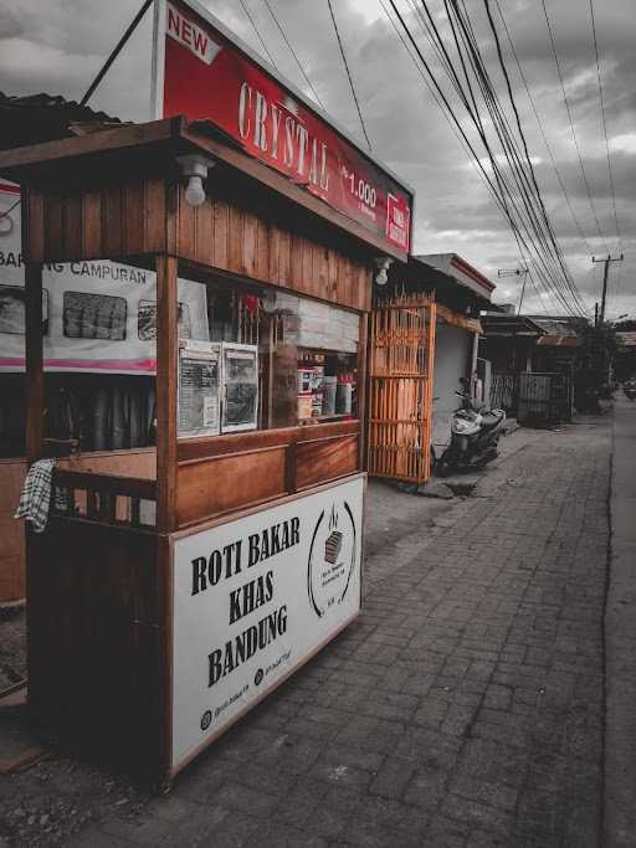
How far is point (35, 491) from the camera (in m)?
2.969
